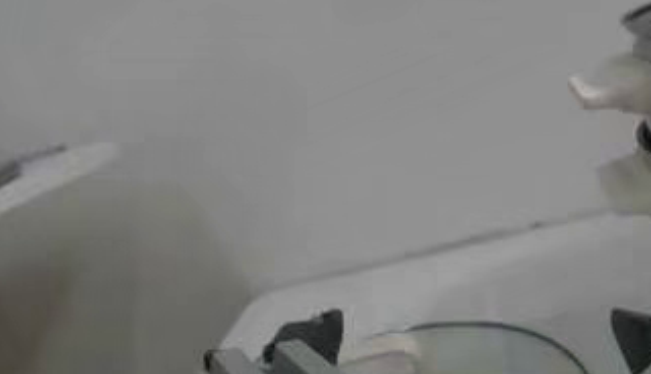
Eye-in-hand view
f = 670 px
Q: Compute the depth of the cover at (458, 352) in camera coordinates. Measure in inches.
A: 20 inches
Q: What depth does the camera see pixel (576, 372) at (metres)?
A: 0.43 metres
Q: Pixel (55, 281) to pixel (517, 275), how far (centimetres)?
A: 55 centimetres
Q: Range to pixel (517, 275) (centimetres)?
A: 61 centimetres
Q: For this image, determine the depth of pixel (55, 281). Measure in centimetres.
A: 86 centimetres
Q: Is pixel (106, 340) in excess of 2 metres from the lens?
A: no
